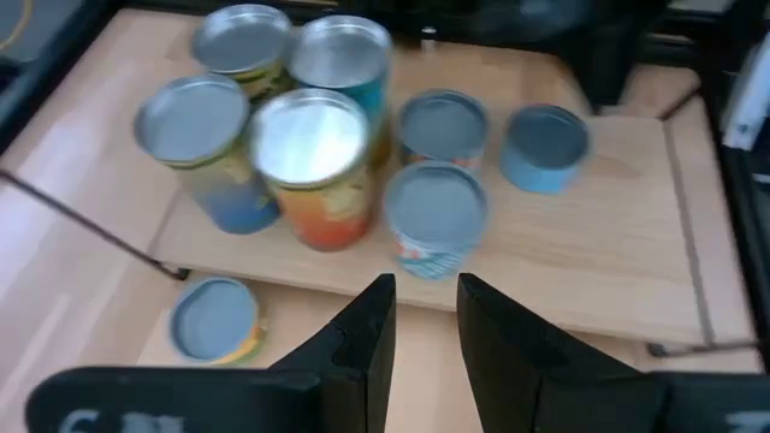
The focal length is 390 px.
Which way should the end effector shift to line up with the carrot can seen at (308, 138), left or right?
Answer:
I'd say left.
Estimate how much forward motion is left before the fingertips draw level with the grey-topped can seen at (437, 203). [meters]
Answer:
Something like 0.145 meters.
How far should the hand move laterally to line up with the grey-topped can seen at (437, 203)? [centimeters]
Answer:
2.1 centimeters to the right or so.
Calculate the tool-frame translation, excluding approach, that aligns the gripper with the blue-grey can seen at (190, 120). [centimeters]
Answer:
In gripper coordinates, pointing the fingers straight at the blue-grey can seen at (190, 120) calls for a shift of 12.9 centimeters to the left and 3.3 centimeters up.
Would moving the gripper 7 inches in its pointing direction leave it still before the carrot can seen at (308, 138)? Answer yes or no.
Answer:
no
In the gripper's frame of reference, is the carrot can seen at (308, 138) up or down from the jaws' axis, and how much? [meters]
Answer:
The TCP, moving up or down in the gripper frame to center on the carrot can seen at (308, 138), needs to go 0.023 meters up.
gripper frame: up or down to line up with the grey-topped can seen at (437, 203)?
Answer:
In gripper coordinates, the vertical direction toward the grey-topped can seen at (437, 203) is down.
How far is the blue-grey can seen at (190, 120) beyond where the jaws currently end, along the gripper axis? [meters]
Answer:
Around 0.141 meters forward.
